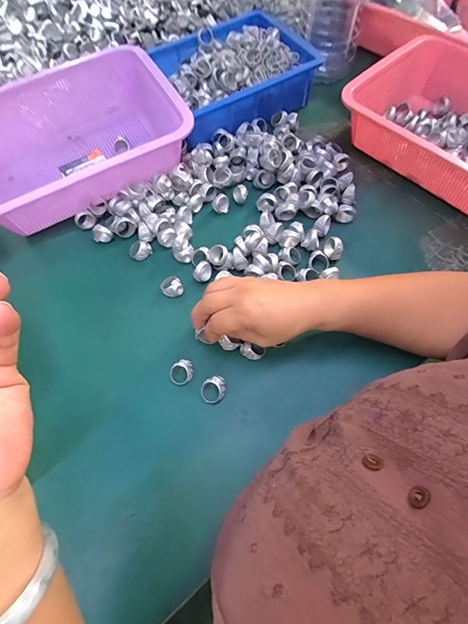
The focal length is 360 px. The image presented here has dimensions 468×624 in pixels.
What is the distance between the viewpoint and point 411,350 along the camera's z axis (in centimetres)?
37.2

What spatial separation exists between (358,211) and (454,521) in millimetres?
395

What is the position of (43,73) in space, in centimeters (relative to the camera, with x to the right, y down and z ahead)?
(-30.0, -37.6, 56.0)

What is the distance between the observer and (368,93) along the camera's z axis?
56.7 centimetres

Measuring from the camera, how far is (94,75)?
1.818 feet

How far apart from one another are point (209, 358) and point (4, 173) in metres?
0.43

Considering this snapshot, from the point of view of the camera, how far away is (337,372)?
1.256ft

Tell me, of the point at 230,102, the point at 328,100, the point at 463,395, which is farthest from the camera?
the point at 328,100

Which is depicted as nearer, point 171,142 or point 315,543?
point 315,543

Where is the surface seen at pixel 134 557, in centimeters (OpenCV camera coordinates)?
(-8.8, 21.6, 31.3)

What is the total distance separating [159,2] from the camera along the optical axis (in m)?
0.62

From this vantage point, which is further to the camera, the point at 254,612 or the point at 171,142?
the point at 171,142

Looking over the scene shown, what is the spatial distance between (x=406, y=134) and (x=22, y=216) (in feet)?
1.60

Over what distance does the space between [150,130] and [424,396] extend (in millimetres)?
527

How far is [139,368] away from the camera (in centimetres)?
39.1

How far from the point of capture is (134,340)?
40.4cm

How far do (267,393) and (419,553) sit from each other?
0.691 feet

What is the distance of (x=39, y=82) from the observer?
1.828ft

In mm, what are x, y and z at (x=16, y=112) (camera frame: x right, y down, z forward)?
(-338, -310, 551)

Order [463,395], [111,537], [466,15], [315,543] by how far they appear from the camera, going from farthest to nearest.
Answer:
[466,15], [111,537], [463,395], [315,543]

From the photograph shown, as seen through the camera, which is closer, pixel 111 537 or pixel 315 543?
pixel 315 543

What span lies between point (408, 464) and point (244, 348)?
0.669 ft

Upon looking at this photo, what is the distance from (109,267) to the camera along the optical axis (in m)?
0.46
